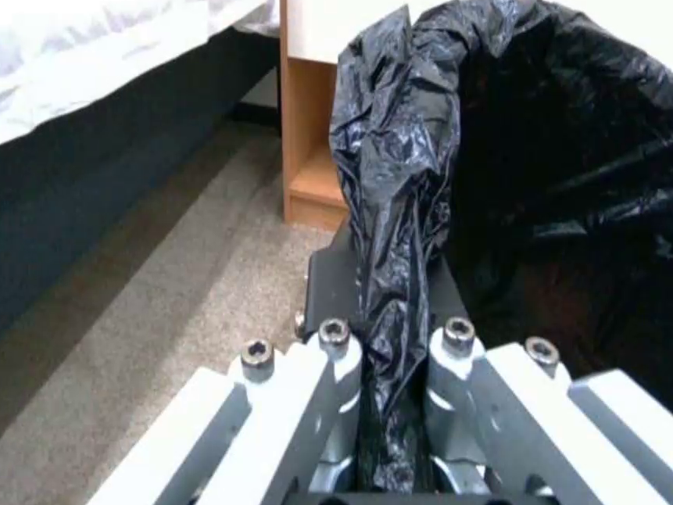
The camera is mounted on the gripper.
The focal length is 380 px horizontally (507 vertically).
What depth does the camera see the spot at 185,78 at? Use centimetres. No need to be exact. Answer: about 57 cm
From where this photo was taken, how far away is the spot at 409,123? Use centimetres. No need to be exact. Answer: about 11 cm
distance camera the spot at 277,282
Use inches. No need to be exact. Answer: about 29 in
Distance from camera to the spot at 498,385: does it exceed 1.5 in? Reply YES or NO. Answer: YES
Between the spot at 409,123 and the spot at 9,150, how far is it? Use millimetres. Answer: about 396 mm
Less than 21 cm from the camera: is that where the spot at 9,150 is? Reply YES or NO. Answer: NO
